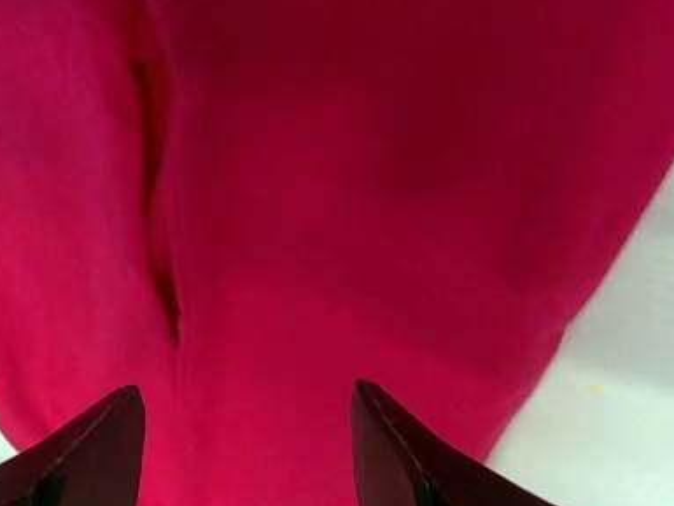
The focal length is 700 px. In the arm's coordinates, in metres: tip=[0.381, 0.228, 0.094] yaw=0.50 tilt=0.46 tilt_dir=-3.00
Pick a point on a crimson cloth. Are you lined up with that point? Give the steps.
Crimson cloth: pixel (258, 144)
Going straight down, the gripper lands at: (335, 257)
Gap right in the picture ≈ -0.020 m
Gap up in the picture ≈ 0.030 m
Picture right, in the arm's axes = (cos(yaw), sin(yaw)) = (cos(0.50), sin(0.50)) = (0.878, 0.479)
Picture up, in the arm's axes = (-sin(yaw), cos(yaw)) = (-0.479, 0.878)
Move = gap right × picture right + gap up × picture up = -0.020 × (0.878, 0.479) + 0.030 × (-0.479, 0.878) = (-0.032, 0.017) m
New position = tip + move = (0.381, 0.228) + (-0.032, 0.017) = (0.349, 0.245) m
Length of the move = √((-0.032)² + 0.017²) = 0.036 m
Lined up (within 0.02 m)? 0.036 ≥ 0.02, so no
